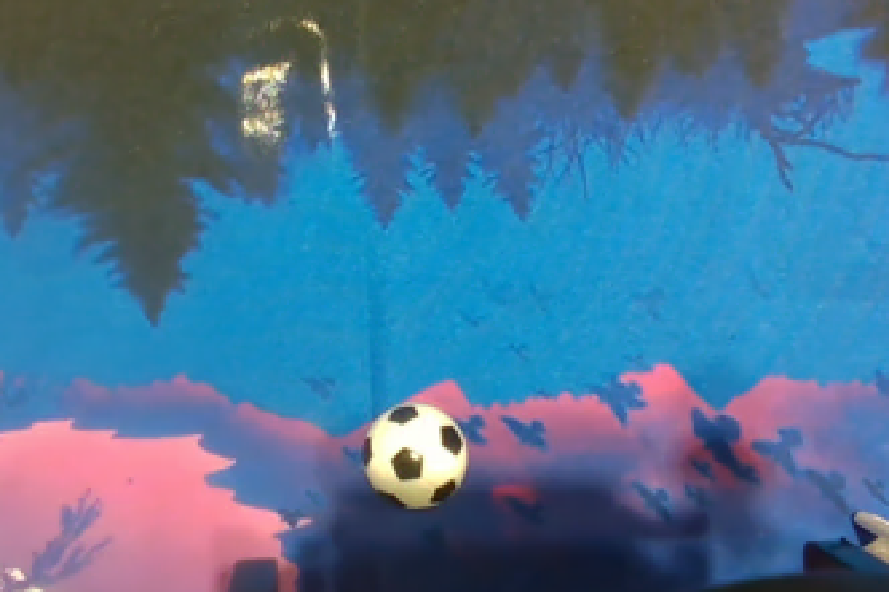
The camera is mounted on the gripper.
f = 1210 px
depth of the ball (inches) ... 16
